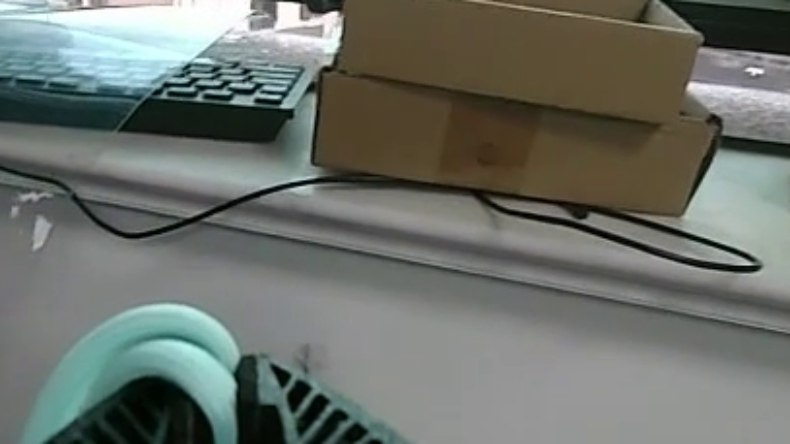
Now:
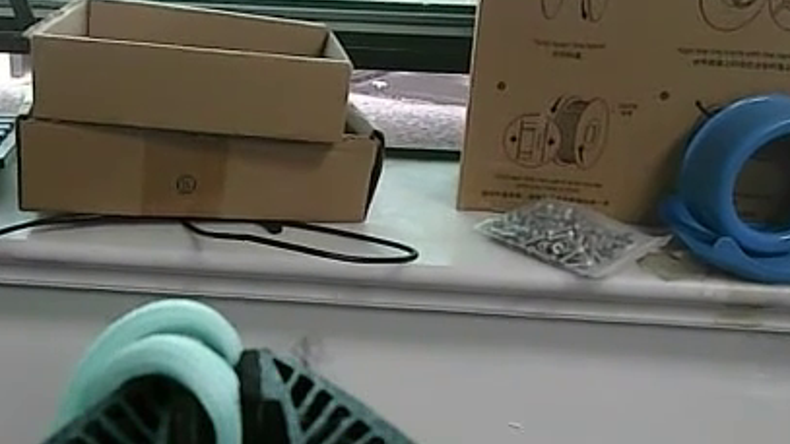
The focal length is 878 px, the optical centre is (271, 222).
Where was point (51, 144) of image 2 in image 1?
[352, 99]
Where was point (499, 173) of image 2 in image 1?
out of view
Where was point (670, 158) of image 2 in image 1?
out of view
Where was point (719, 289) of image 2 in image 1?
out of view
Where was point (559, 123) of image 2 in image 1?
out of view
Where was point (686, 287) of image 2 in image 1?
out of view
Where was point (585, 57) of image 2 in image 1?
out of view
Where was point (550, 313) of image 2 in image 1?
out of view
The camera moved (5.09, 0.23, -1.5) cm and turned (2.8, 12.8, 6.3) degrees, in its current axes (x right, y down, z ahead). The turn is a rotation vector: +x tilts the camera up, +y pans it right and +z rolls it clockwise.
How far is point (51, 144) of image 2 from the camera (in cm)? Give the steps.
Same point in image 1: (352, 99)
Lens distortion: small
Without the rotation = (352, 99) rotated by (-2.8, -12.8, -6.3) degrees = (144, 145)
Shift in x = 144 - 51 = 93 px
Pixels from centre = 144 - 271 = -127 px
Depth = (focal length * move right - pixels from centre * move ahead) / shift = (878 * 5.09 - (-127) * (-1.5)) / 93 = (4469.02 - 190.5) / 93 = 4278.52 / 93 = 46.0 cm
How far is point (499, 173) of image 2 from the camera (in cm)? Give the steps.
Same point in image 1: out of view, so can't triangulate
Depth ~ 48.3 cm
